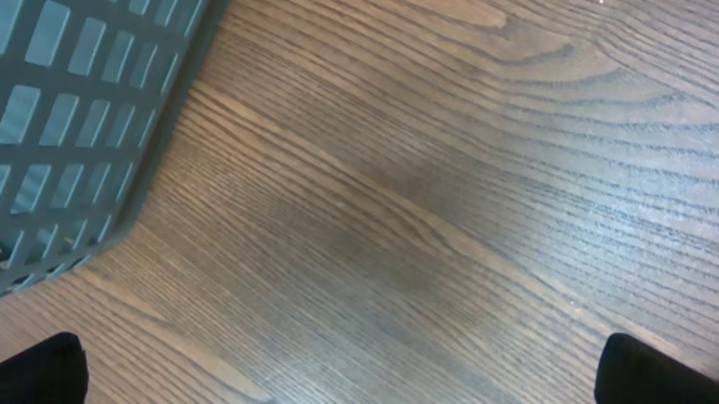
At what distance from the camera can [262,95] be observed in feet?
1.047

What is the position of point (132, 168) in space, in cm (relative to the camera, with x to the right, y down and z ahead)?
(-14.5, -2.1, 30.0)

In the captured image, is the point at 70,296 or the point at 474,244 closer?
the point at 474,244

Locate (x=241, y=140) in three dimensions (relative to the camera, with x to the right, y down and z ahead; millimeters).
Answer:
(-81, -42, 324)

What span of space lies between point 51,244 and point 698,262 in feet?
1.160

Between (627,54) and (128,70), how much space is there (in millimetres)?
271

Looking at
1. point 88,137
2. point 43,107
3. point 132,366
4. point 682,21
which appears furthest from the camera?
point 132,366

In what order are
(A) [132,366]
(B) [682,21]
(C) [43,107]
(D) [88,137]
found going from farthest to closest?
1. (A) [132,366]
2. (B) [682,21]
3. (D) [88,137]
4. (C) [43,107]

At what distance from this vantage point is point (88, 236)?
0.294 metres

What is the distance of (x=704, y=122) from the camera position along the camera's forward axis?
0.869 ft

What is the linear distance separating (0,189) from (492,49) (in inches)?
10.47

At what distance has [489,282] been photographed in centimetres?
29.2

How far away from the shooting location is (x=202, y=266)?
334 millimetres

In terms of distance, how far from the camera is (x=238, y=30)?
0.321 metres

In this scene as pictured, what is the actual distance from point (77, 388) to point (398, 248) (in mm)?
224

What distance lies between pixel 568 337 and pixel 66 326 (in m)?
0.357

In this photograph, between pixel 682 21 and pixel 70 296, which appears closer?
pixel 682 21

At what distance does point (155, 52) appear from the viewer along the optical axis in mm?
258

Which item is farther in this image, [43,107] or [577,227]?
[577,227]

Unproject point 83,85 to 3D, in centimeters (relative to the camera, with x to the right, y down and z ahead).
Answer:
(-12.9, -5.5, 21.7)

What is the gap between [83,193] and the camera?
10.46 inches

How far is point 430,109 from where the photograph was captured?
296 millimetres

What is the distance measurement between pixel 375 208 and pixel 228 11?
0.553 ft
